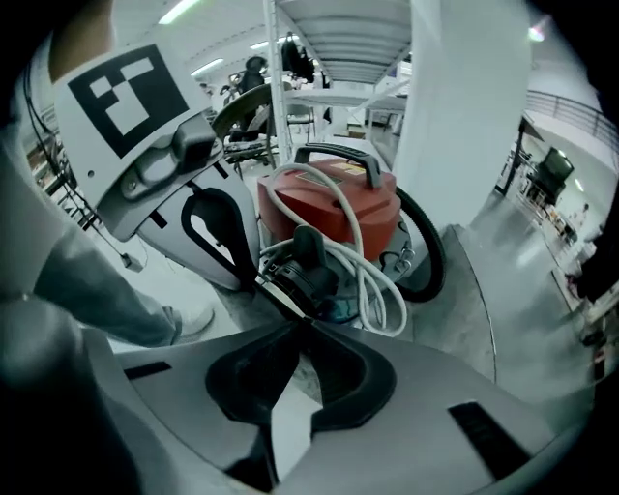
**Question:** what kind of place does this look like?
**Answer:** it looks like a big indoor workshop or lab with shelving and a smooth floor.

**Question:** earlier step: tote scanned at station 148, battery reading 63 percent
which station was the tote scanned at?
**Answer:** station 148

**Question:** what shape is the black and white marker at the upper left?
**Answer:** it's a square with a blocky pattern inside.

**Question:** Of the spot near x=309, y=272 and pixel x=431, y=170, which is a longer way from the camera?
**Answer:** Pixel x=431, y=170.

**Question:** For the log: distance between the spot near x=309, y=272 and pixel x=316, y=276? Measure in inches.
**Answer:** 0.3 inches.

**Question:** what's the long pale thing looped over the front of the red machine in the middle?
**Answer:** a light-coloured cord or hose

